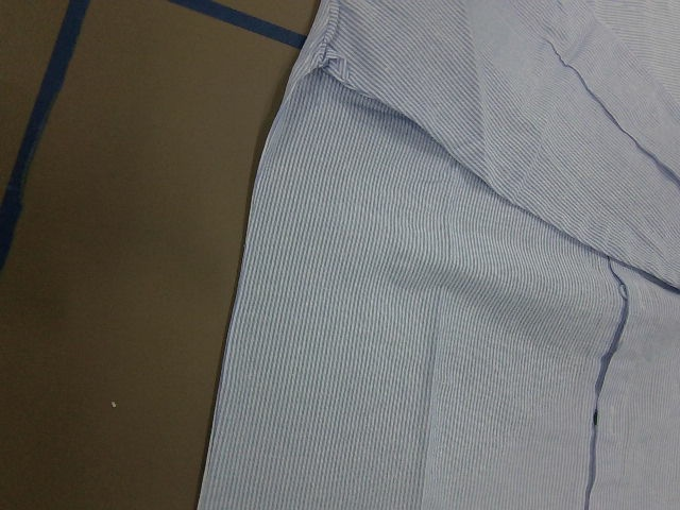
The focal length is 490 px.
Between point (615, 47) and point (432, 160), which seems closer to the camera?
point (432, 160)

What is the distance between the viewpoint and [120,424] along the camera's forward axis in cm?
25.9

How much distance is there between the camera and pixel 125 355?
26.3 centimetres

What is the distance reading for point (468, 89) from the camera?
0.346 m

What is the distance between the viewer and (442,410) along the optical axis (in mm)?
315

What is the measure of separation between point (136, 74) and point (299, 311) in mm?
164

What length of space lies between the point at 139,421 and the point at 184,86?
18.9cm

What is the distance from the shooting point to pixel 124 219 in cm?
27.1

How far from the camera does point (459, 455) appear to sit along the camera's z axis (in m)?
0.315

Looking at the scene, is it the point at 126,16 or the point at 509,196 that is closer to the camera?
the point at 126,16

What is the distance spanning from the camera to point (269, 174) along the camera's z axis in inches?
11.74

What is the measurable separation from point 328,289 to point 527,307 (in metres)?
0.142

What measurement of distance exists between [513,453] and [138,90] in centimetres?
32.4

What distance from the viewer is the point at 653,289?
37.5cm

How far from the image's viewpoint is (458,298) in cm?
32.6

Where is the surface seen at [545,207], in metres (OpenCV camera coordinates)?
(0.149, -0.036, 0.358)

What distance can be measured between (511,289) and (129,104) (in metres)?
0.266

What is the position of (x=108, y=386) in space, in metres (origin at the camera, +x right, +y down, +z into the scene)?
(-0.122, 0.067, 0.259)

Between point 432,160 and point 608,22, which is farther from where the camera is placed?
point 608,22

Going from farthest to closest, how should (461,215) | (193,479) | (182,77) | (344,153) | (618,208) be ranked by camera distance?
(618,208) → (461,215) → (344,153) → (182,77) → (193,479)

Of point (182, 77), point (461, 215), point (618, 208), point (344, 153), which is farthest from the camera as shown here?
point (618, 208)

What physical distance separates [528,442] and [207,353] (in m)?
0.220

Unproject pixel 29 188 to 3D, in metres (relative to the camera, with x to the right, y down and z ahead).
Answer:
(-0.163, -0.036, 0.258)
